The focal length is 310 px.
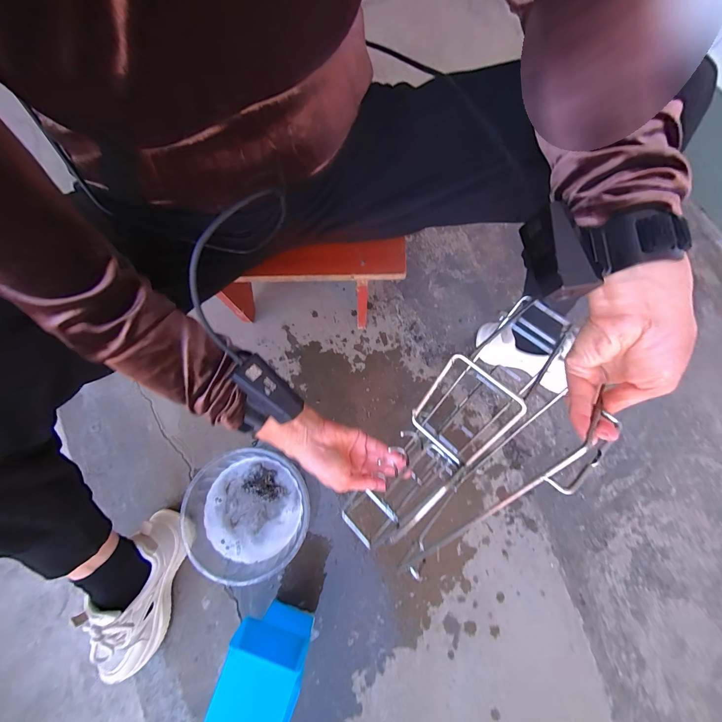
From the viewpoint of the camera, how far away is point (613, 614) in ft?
1.807

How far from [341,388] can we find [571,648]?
613mm

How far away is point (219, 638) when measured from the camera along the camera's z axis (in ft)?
1.787

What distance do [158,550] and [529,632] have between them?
650mm

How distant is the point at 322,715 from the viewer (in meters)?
0.522

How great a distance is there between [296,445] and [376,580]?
0.388m

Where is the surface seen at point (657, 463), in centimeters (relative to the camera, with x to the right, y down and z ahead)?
(57.2, 19.8, 59.8)

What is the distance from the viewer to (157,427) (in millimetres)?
630

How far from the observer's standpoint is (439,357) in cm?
64.8

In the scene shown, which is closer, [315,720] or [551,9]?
[315,720]

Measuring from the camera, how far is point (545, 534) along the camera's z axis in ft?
1.883

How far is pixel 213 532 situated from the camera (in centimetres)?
54.8

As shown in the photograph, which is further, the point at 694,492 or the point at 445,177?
the point at 694,492

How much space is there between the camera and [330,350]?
0.656m

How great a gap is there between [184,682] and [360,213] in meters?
0.822

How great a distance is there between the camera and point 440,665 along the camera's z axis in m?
0.534

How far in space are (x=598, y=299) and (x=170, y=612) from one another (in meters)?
0.786

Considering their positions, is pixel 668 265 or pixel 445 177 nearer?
pixel 668 265

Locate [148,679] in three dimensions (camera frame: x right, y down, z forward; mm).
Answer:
(-371, 554, 539)

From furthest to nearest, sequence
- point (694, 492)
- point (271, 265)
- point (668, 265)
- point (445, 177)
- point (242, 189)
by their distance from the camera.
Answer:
point (694, 492), point (271, 265), point (445, 177), point (242, 189), point (668, 265)

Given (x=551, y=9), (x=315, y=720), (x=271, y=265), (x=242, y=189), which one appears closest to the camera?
(x=242, y=189)

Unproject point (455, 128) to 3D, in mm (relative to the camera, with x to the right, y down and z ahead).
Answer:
(102, -248, 331)

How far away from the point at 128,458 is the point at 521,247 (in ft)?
3.110
